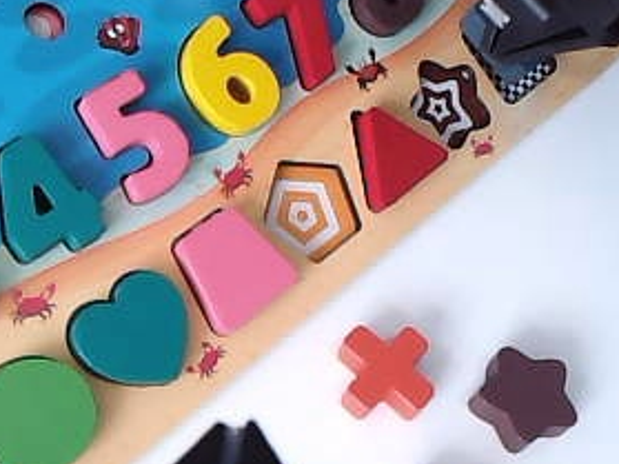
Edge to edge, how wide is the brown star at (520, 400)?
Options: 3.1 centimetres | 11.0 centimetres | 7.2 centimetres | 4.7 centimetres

3.1 centimetres

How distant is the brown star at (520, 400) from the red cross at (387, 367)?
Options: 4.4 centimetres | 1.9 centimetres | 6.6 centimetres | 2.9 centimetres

4.4 centimetres

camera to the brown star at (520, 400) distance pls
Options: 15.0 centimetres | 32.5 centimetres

32.5 centimetres

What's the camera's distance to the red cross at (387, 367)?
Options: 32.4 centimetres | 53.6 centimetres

32.4 centimetres

